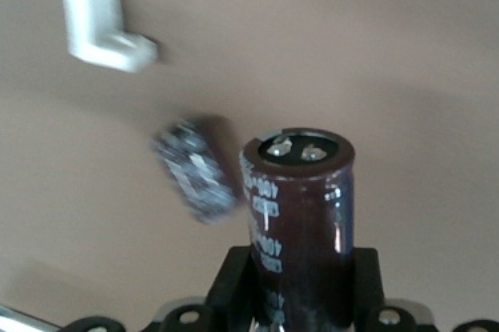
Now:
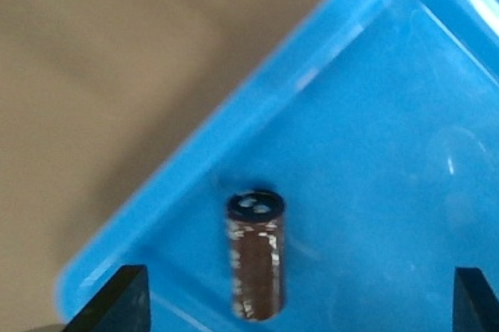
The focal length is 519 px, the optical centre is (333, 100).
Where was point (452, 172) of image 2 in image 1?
out of view
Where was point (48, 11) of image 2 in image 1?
out of view
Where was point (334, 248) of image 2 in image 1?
out of view
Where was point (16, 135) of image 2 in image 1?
out of view
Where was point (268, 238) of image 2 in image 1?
out of view
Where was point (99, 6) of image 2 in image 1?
out of view
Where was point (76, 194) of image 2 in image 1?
out of view
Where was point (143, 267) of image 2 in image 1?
on the gripper
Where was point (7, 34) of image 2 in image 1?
out of view
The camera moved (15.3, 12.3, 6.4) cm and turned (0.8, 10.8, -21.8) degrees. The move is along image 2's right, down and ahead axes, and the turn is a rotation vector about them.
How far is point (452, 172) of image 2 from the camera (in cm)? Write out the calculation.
Match in image 1: out of view, so can't triangulate
Depth by eye ≈ 26.1 cm
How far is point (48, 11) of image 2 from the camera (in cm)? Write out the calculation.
Match in image 1: out of view, so can't triangulate
Depth by eye ≈ 23.0 cm
